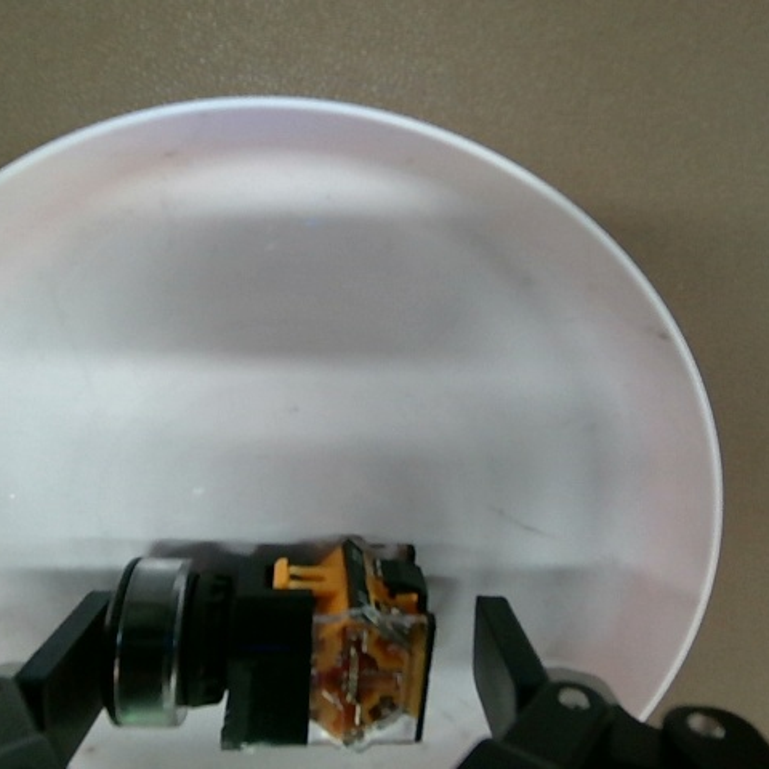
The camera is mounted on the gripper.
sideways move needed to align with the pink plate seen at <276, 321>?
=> Should be 4 mm to the left.
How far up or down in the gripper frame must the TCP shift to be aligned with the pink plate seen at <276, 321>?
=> Approximately 77 mm up.
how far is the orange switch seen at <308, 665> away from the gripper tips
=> The fingertips are 38 mm from the orange switch seen at <308, 665>.
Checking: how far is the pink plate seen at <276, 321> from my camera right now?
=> Close to 133 mm.
